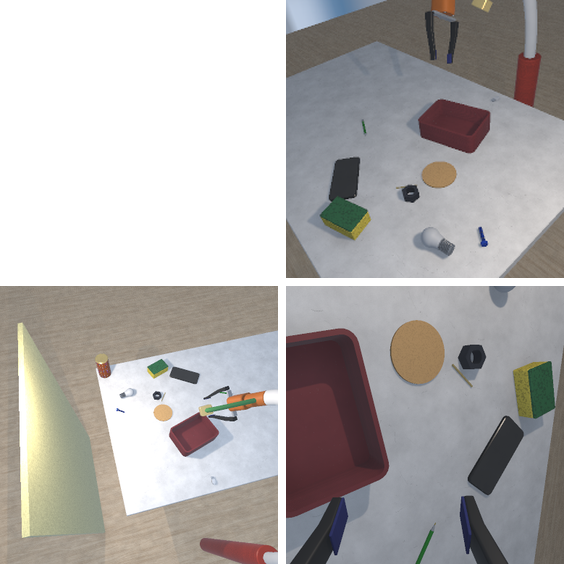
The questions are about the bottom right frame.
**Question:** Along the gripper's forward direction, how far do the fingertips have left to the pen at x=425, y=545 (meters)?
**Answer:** 0.190 m

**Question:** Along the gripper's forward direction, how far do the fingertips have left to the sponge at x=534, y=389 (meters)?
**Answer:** 0.350 m

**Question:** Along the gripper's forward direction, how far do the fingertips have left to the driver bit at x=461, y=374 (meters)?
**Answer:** 0.322 m

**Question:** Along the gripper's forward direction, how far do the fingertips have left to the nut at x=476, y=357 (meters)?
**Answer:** 0.341 m

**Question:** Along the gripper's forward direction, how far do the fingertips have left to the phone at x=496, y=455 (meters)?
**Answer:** 0.308 m

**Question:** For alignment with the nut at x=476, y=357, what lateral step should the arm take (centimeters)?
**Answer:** 10.8 cm to the right

